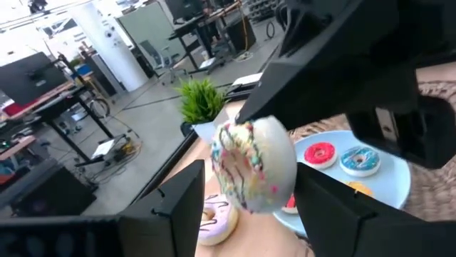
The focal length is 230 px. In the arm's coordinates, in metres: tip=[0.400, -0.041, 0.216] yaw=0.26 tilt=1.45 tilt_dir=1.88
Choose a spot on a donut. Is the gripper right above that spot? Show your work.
Donut: at (254, 160)
Spot straight below the gripper: (251, 172)
Gap right in the image ≈ 0.005 m
Gap up in the image ≈ -0.010 m (as if seen from straight overhead; perspective puts the point's pixel above the landing spot)
Image right, in the arm's axes = (cos(yaw), sin(yaw)) = (cos(0.26), sin(0.26)) = (0.966, 0.257)
Image up, in the arm's axes = (-sin(yaw), cos(yaw)) = (-0.257, 0.966)
Move = gap right × image right + gap up × image up = 0.005 × (0.966, 0.257) + (-0.010) × (-0.257, 0.966) = (0.007, -0.008) m
Target = tip + move = (0.400, -0.041) + (0.007, -0.008) = (0.407, -0.049) m
Distance to move = √(0.007² + (-0.008)²) = 0.011 m
Lined up (within 0.02 m)? 0.011 < 0.02, so yes
